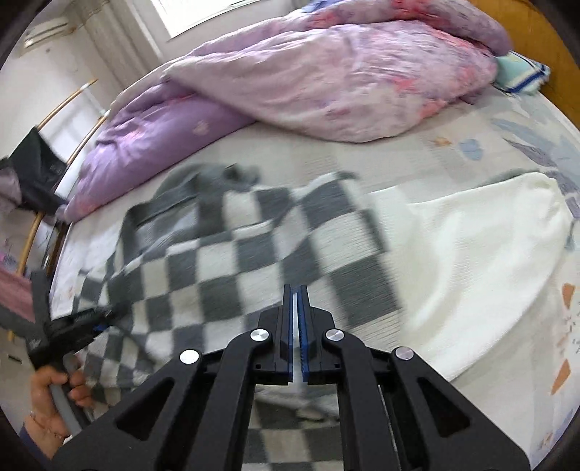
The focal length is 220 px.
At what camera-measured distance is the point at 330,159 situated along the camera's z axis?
32.0 centimetres

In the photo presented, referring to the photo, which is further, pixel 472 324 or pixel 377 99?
pixel 377 99

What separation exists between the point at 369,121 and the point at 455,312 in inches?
12.06

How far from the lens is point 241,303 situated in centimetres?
21.1

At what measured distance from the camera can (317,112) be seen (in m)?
0.34

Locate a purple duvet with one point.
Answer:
(152, 145)

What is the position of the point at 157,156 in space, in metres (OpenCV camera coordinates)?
(-0.303, -0.192, 0.433)

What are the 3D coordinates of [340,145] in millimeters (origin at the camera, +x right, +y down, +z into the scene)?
(84, -150, 331)

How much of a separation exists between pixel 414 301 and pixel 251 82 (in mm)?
455

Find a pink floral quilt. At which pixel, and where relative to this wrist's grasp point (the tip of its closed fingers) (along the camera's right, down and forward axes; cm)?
(344, 80), offset (9.8, -31.2, 18.1)

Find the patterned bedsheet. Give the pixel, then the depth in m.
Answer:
(453,152), 0.261 m

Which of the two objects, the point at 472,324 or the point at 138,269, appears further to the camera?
the point at 138,269

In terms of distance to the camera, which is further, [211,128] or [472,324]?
[211,128]

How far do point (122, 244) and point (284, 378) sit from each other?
0.36m

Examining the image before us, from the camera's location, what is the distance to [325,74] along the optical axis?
0.32 m

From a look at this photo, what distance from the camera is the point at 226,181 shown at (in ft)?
1.00

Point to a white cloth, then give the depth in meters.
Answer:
[471,261], 0.181 meters

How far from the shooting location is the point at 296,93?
0.35 meters

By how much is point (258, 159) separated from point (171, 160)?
23.5 centimetres

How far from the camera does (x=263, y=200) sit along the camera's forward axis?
0.900 feet

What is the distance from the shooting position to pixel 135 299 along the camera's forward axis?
0.24 metres
